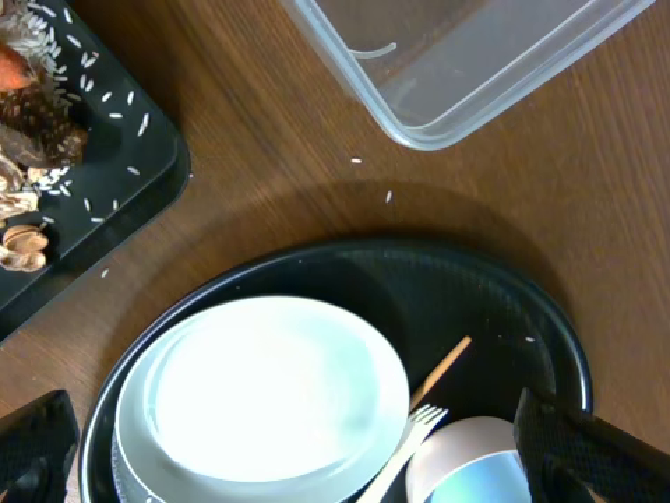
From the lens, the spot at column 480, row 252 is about 302 mm away.
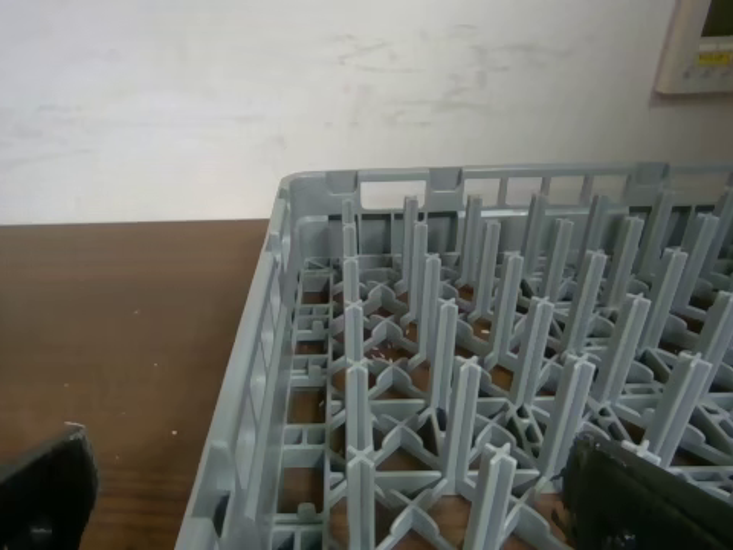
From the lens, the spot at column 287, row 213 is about 389 mm away.
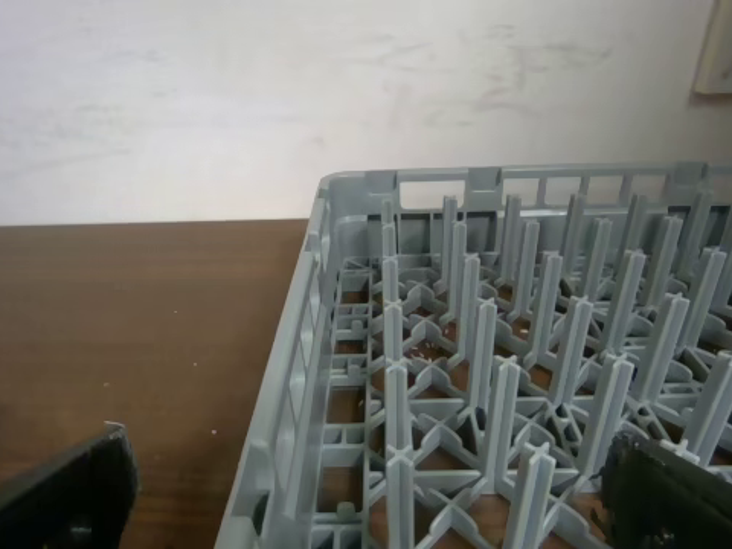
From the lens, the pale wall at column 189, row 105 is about 540 mm away.
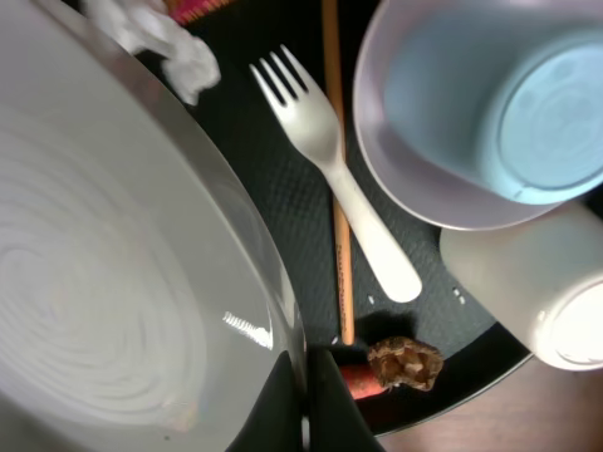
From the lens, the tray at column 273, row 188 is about 217 mm away.
